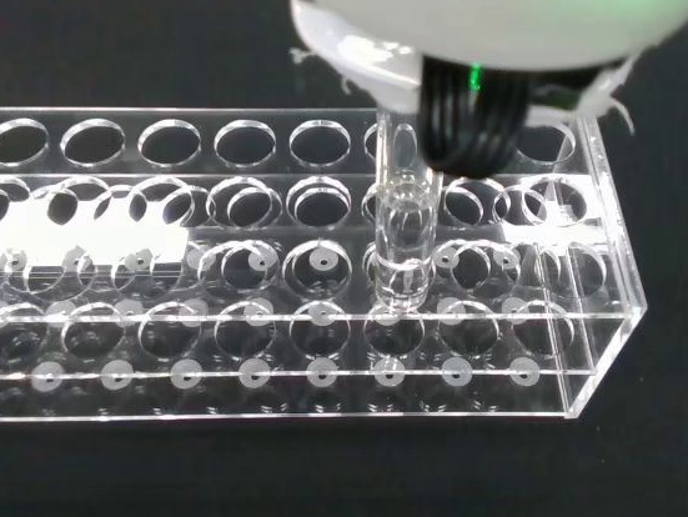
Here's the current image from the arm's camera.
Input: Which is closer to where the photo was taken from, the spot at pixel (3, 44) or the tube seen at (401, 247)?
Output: tube seen at (401, 247)
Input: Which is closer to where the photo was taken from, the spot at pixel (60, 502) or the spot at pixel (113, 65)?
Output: spot at pixel (60, 502)
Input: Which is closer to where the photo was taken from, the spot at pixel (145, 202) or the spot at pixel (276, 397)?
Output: spot at pixel (276, 397)
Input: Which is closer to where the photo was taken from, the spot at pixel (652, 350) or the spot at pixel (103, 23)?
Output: spot at pixel (652, 350)
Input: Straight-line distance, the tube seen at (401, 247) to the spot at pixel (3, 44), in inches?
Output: 10.6
